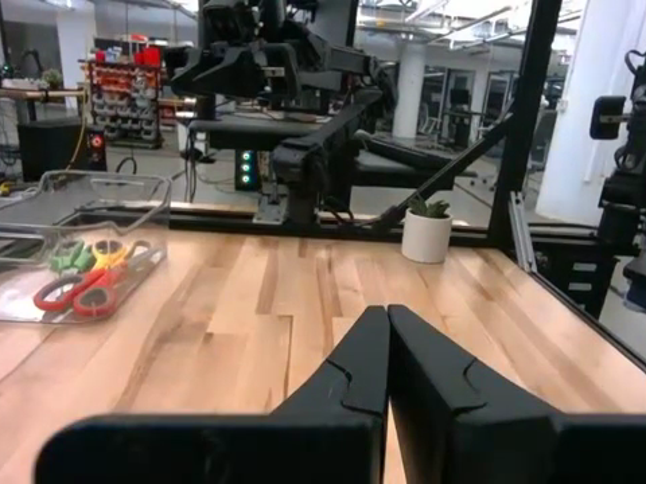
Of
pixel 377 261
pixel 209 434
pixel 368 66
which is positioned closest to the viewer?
pixel 209 434

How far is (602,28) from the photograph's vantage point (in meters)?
3.31

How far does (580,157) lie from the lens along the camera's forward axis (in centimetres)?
360.8

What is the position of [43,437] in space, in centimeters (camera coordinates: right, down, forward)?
(-19.3, 13.6, 30.9)

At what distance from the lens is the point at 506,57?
418.0 cm

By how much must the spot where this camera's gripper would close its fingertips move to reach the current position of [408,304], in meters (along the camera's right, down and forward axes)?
(0.091, 0.058, 0.431)

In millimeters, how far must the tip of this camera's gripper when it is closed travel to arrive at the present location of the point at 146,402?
305

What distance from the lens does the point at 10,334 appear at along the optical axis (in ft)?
1.40

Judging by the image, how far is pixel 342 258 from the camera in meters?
0.68

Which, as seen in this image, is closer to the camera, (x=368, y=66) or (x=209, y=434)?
(x=209, y=434)

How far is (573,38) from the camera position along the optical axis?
3697 mm

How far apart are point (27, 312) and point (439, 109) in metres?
4.37

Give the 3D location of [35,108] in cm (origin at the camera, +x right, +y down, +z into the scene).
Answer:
(-255.5, -119.4, 400.5)

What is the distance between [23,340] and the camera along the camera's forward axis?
0.42 metres

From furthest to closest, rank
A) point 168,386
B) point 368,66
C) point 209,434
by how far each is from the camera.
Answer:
1. point 368,66
2. point 168,386
3. point 209,434

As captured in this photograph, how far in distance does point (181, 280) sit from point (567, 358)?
1.517 ft

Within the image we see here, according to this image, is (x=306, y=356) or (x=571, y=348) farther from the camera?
(x=571, y=348)

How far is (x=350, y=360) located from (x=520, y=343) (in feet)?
1.49

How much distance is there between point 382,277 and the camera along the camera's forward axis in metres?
0.62

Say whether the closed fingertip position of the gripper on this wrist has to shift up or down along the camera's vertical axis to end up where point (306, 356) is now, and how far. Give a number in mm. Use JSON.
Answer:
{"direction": "down", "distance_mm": 91}

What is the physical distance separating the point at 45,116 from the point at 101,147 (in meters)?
0.57

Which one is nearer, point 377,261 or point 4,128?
point 377,261

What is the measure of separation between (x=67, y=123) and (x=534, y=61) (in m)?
4.38

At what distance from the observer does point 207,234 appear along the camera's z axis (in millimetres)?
738

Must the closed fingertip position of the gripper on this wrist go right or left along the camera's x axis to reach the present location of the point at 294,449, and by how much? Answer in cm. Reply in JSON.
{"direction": "left", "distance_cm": 1.9}

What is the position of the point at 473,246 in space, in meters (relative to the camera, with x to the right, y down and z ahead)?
(0.273, 0.009, 0.779)

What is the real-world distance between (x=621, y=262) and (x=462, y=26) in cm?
407.6
